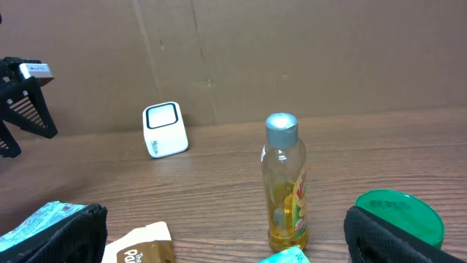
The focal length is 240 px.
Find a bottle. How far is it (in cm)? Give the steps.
Pixel: (284, 150)
Edges: (264, 182), (305, 181)
Span in pixels = √((305 - 264)² + (182 - 181)²) = 41 px
Actual span ≈ 4.2 cm
Distance from the camera = focal length · actual span / span in pixels = 240 · 4.2 / 41 = 24.6 cm
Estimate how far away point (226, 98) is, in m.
0.62
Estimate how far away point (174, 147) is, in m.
0.53
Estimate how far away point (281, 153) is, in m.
0.23
